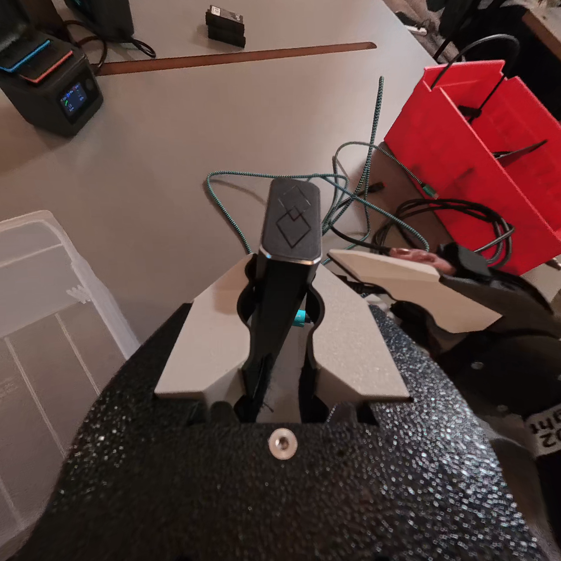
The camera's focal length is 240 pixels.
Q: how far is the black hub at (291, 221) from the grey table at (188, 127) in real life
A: 29.5cm
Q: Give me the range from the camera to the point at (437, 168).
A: 34.2cm
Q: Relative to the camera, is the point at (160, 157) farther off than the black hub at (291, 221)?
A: yes
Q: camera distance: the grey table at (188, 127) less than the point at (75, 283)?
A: no
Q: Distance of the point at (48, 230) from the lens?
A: 13.6cm
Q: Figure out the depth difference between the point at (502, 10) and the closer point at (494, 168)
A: 99.4cm
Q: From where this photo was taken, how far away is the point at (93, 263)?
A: 22.2cm
